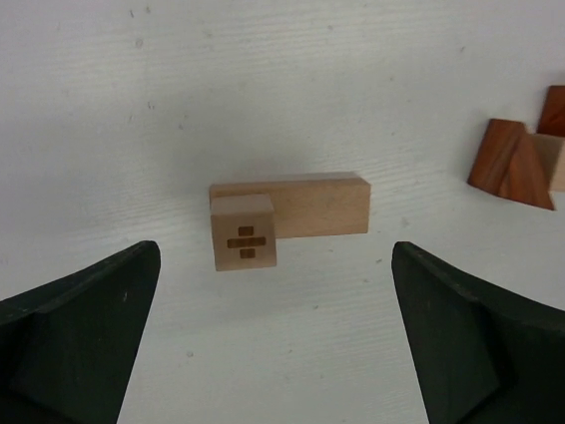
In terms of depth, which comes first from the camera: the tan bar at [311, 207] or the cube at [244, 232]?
the cube
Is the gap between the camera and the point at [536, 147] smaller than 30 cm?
yes
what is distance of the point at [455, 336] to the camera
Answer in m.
0.093 m
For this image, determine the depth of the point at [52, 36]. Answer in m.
0.189 m
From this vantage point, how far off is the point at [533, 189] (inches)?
8.4 in
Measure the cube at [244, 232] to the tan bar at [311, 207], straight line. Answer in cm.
5.0 cm
